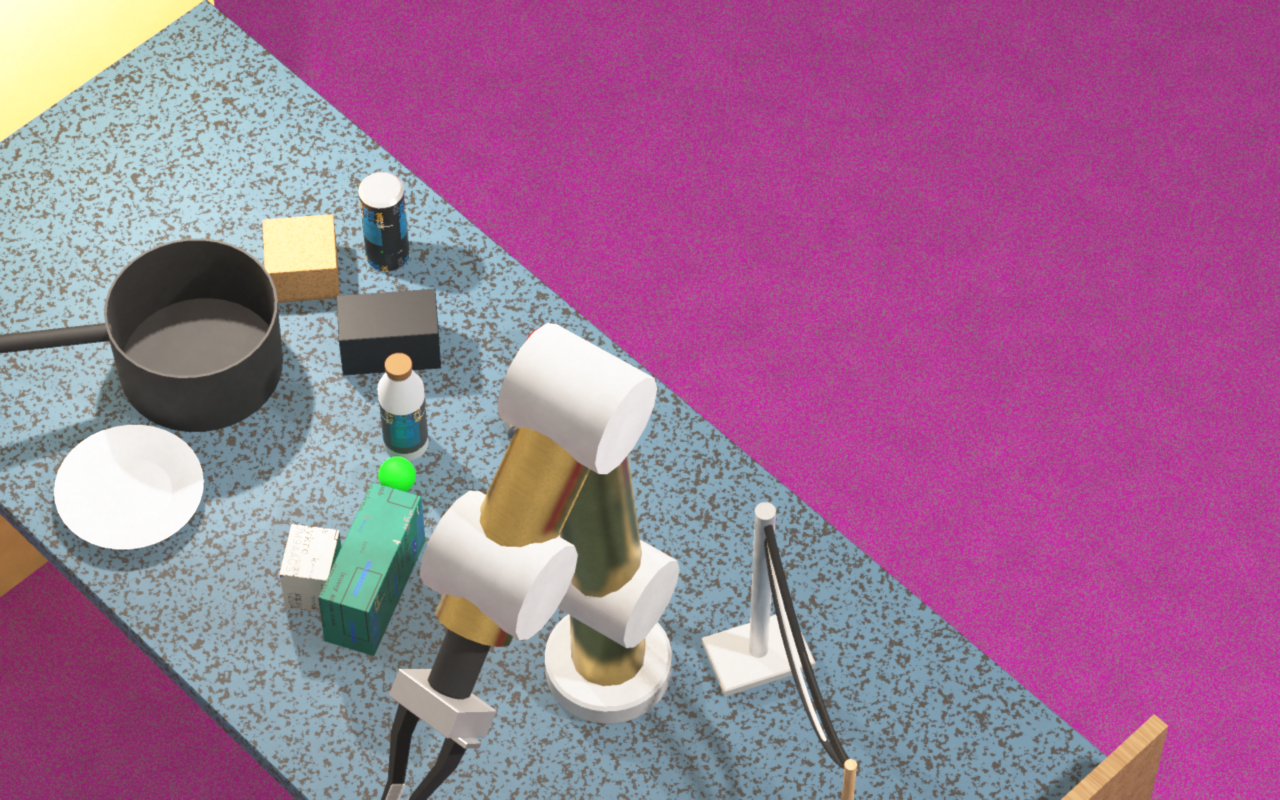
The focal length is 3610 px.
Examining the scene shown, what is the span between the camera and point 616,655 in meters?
3.922

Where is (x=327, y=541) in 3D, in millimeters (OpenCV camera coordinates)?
(-350, 158, 4038)

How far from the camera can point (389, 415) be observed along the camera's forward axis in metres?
4.115

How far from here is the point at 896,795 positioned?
154.97 inches

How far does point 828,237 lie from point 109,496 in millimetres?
1642

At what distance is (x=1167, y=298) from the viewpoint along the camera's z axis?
17.767ft

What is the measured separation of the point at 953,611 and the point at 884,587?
103.5 cm

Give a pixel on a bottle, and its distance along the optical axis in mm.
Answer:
(402, 409), 4099 mm

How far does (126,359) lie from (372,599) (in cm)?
42.8

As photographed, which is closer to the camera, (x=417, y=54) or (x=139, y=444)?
(x=139, y=444)

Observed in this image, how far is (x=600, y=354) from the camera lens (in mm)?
3499

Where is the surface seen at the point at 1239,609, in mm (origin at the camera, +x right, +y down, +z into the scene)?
(848, 296, 5106)

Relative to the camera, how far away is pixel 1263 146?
18.309 feet

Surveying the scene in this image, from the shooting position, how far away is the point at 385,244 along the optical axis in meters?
4.291

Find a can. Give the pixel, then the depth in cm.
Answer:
(384, 221), 425.5 cm

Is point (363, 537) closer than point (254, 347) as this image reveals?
Yes

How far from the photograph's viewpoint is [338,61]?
18.637 ft

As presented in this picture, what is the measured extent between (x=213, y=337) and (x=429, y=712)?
848mm
